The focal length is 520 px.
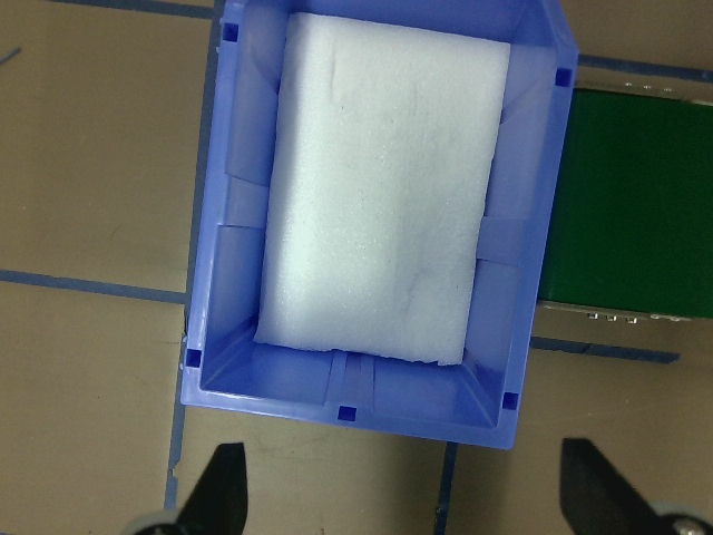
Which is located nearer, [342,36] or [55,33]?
[342,36]

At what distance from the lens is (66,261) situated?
441 millimetres

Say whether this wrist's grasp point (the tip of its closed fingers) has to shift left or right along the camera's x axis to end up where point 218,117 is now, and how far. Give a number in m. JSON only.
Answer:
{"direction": "left", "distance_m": 0.094}

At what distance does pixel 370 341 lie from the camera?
41.0cm

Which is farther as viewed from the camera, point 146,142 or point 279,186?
point 146,142

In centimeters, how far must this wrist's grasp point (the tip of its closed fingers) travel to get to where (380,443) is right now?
30.6

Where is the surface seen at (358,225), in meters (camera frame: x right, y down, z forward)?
(-0.001, -0.034, 0.405)

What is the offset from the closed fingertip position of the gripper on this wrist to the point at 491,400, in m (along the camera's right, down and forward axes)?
(0.071, 0.025, 0.164)

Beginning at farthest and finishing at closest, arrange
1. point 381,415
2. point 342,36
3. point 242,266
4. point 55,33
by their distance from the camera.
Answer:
point 55,33
point 342,36
point 242,266
point 381,415

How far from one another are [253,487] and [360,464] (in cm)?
9.7

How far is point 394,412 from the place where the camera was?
313 mm

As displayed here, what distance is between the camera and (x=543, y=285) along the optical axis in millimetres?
367

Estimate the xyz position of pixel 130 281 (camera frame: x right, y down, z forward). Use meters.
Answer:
(-0.196, 0.010, 0.442)

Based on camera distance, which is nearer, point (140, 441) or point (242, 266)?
point (242, 266)

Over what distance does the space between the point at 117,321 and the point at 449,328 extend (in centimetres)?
28.2

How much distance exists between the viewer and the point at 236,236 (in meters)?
0.339

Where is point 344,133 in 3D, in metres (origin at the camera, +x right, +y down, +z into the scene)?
(-0.011, -0.106, 0.400)

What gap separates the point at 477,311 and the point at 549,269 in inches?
2.38

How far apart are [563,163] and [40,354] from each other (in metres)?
0.453

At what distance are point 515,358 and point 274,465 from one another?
25.3 cm

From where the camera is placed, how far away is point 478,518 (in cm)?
45.6

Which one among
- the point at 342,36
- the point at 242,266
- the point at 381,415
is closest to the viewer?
the point at 381,415

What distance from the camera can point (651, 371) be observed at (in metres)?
0.446

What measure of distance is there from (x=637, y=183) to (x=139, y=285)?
39.9 cm

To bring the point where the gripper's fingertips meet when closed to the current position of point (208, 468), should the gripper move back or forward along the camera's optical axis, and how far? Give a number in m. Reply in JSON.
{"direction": "back", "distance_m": 0.030}

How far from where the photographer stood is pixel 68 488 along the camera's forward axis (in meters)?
0.456

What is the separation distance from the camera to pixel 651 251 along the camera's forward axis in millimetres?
364
